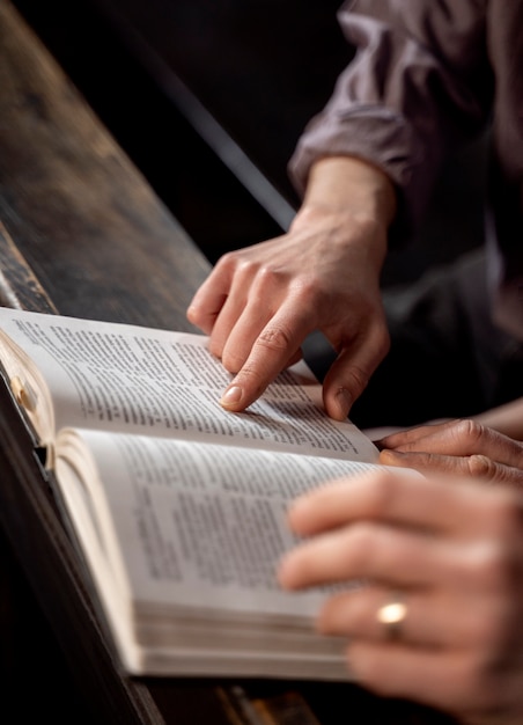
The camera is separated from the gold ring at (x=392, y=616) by 55 centimeters.
